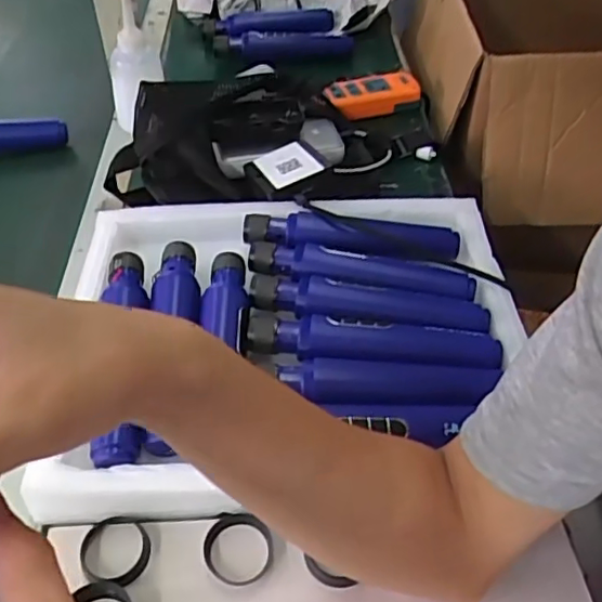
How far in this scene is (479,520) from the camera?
34.5 cm

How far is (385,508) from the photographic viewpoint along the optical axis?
1.027 feet

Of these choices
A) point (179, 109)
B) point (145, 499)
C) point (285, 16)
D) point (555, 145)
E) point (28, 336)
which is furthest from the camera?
point (285, 16)

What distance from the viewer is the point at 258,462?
0.920 ft

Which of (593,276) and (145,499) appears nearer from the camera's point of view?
(593,276)

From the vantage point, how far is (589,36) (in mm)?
1136

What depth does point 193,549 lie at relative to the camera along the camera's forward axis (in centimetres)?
41.6

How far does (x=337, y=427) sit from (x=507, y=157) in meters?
0.533

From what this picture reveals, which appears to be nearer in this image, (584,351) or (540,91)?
(584,351)

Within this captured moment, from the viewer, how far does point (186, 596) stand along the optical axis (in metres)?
0.396

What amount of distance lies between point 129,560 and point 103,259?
10.87 inches

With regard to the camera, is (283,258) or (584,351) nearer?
(584,351)

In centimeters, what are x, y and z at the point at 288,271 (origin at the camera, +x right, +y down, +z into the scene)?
(-1.1, -2.5, 54.2)

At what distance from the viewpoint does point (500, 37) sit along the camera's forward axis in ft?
3.553

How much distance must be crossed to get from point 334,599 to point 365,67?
2.547 feet

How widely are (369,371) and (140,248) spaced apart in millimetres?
256

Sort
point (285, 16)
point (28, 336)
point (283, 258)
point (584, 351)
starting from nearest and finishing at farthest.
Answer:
point (28, 336) → point (584, 351) → point (283, 258) → point (285, 16)

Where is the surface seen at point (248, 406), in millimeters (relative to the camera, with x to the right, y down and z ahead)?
(-22, 43, 263)

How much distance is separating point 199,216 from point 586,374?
37.8 cm

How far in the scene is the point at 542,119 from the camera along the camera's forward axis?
0.729 metres

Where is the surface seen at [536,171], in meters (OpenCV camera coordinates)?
(0.276, -0.151, 0.749)

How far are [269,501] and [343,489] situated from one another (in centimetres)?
3.5

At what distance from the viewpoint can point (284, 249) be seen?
543 millimetres
